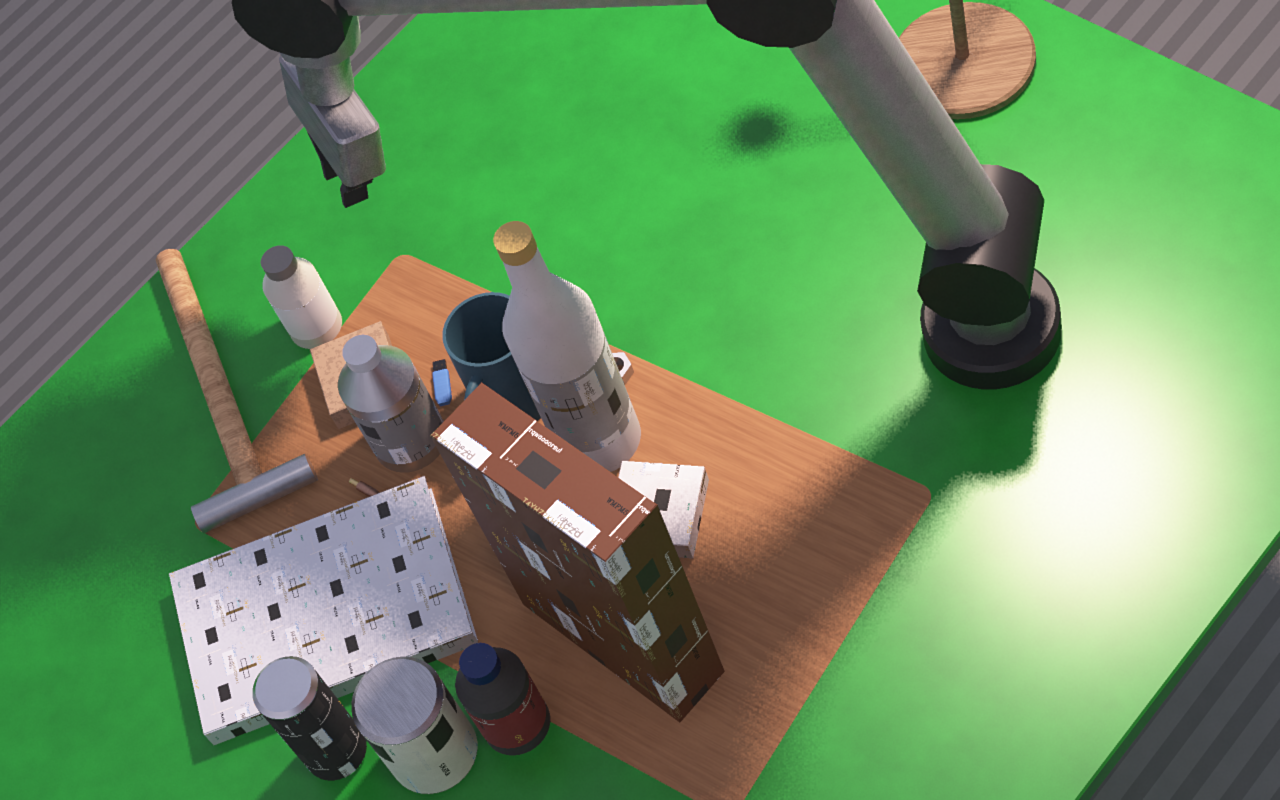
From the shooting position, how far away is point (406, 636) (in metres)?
1.84

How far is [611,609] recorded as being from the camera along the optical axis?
1.64 metres

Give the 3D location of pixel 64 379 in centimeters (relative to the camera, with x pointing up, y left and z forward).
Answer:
(1.9, 54.2, 208.8)

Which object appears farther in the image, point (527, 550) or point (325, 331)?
point (325, 331)

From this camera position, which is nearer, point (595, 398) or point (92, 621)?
point (595, 398)

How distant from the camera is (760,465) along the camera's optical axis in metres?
1.89

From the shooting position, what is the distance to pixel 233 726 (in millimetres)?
1836

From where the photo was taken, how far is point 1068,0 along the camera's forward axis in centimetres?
302.1

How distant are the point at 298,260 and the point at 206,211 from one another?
1.20 m

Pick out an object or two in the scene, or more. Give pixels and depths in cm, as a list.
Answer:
- plug (363, 487): 194.5 cm
- can (309, 718): 171.5 cm

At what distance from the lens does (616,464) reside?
1907 millimetres

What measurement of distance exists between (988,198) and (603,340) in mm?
328

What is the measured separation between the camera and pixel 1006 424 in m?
1.86

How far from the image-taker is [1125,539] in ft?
5.84

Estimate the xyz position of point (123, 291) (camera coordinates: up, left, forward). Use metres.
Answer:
(0.151, 0.720, 3.090)

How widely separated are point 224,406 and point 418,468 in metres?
0.20

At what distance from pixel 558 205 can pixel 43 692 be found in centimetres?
63.9
